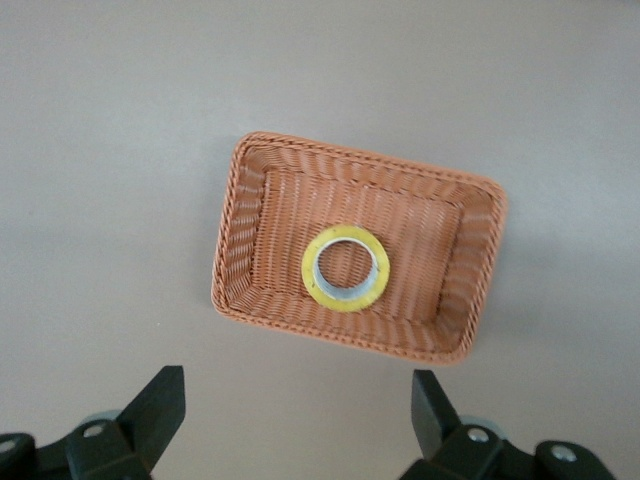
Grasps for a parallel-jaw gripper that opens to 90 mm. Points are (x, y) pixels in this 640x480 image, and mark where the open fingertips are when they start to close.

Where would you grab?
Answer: [[363, 265], [393, 264]]

